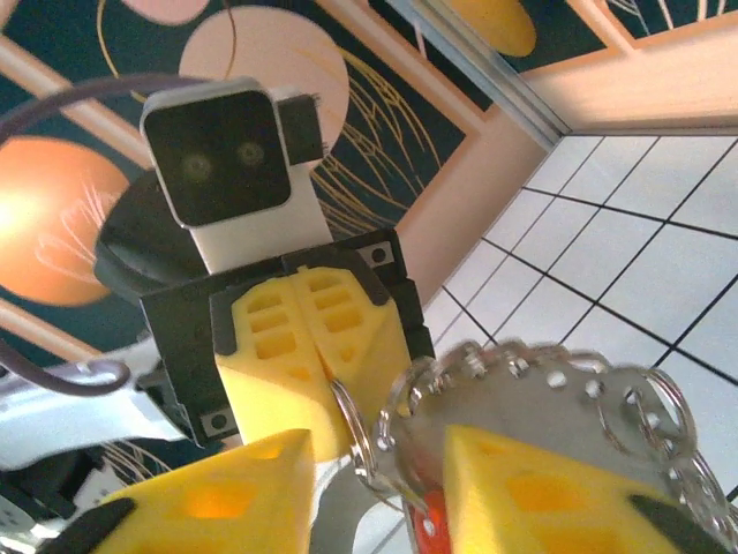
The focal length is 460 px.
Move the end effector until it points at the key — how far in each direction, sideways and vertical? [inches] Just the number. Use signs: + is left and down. (0, 1)
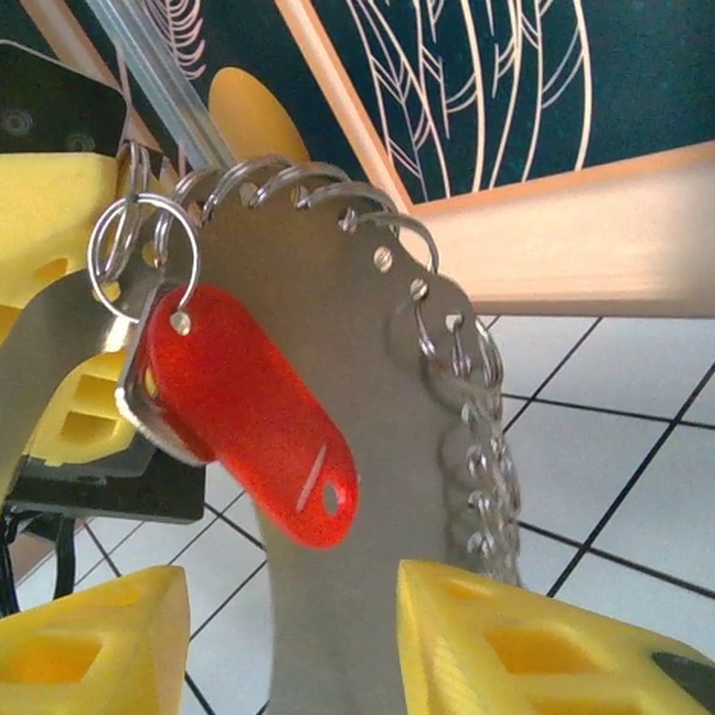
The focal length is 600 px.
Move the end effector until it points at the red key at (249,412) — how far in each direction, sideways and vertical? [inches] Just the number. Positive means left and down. (0, -1)
